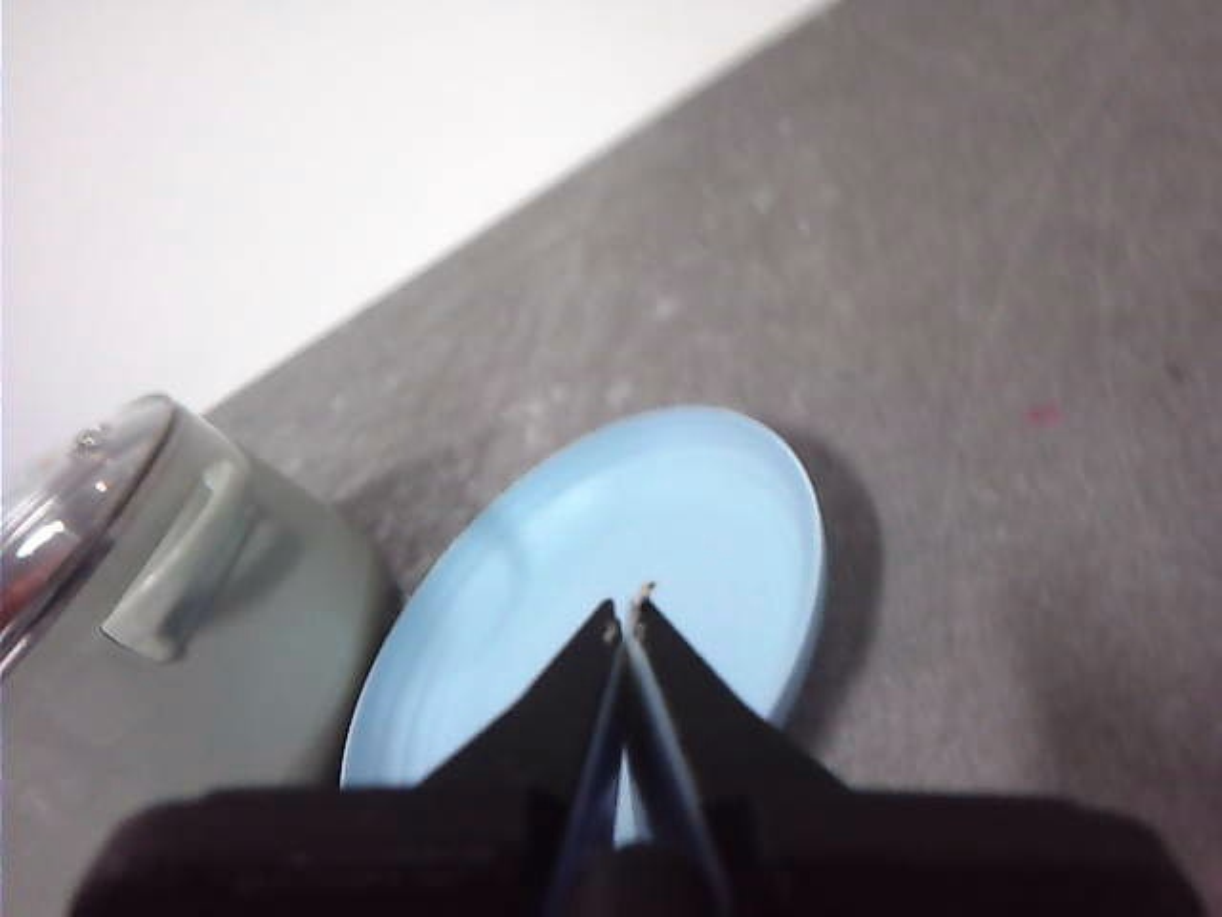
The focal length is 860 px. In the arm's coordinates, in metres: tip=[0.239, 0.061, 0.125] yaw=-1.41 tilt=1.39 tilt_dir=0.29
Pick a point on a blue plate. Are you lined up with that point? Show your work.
Blue plate: at (631, 526)
Spot straight below the gripper: below the picture
Offset right in the picture ~ -0.067 m
Offset up in the picture ~ 0.178 m
Picture right, in the arm's axes = (cos(yaw), sin(yaw)) = (cos(-1.41), sin(-1.41)) = (0.160, -0.987)
Picture up, in the arm's axes = (-sin(yaw), cos(yaw)) = (0.987, 0.160)
Move = offset right * picture right + offset up * picture up = -0.067 * (0.160, -0.987) + 0.178 * (0.987, 0.160) = (0.165, 0.095) m
Target = tip + move = (0.239, 0.061) + (0.165, 0.095) = (0.404, 0.156) m
Distance to move = sqrt(0.165**2 + 0.095**2) = 0.190 m
Lined up (within 0.02 m)? 0.190 >= 0.02, so no
